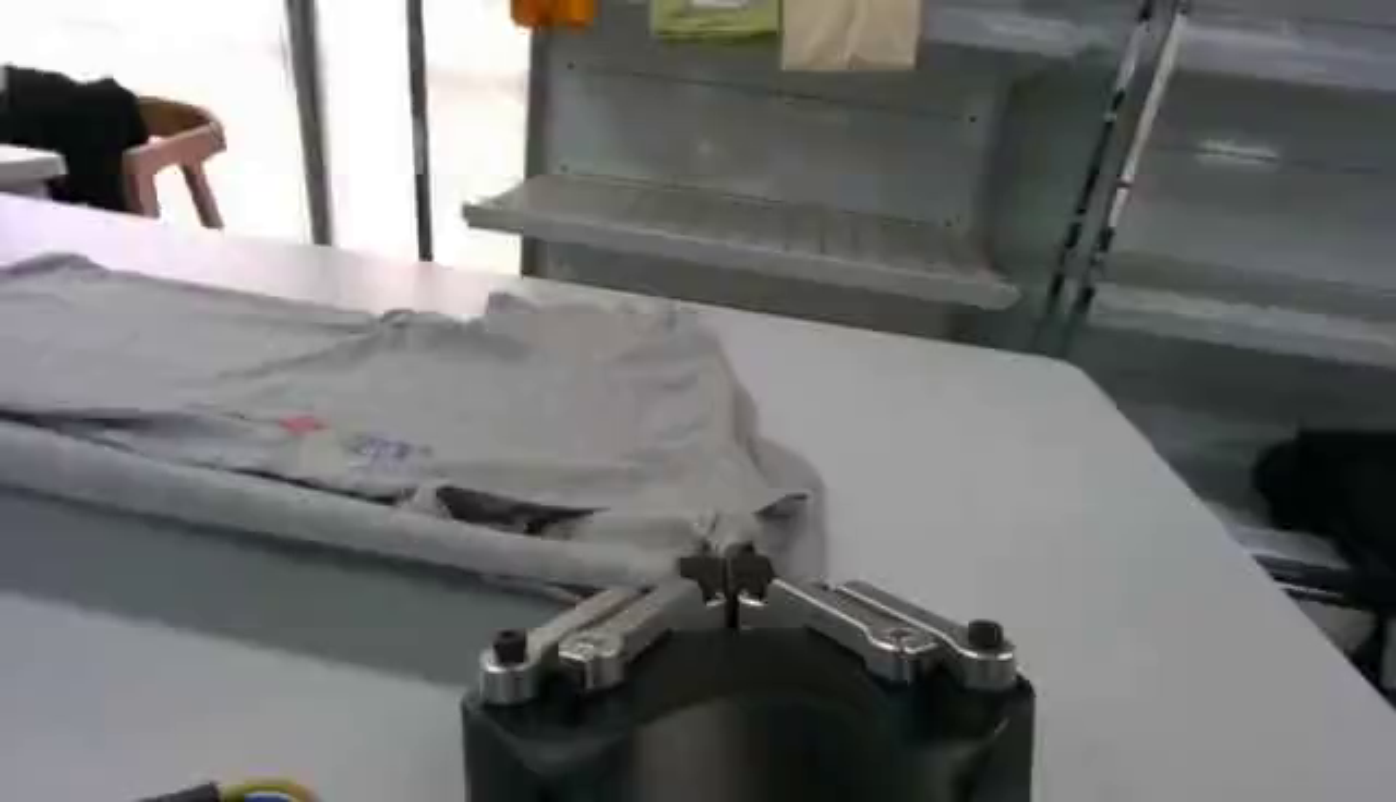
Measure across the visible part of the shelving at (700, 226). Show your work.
Actual size ≈ 85.2 cm
Edge pixels: (505, 196), (996, 272)
Size in pixels = √((996 − 505)² + (272 − 196)²) = 497 px
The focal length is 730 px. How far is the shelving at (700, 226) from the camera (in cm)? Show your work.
Distance = focal length × actual size ÷ size in pixels = 730 × 85.2 ÷ 497 = 125.1 cm
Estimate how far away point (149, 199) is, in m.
1.378
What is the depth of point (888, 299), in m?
1.463
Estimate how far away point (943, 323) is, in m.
1.473
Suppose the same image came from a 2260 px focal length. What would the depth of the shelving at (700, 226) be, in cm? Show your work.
Distance = focal length × actual size ÷ size in pixels = 2260 × 85.2 ÷ 497 = 387.4 cm
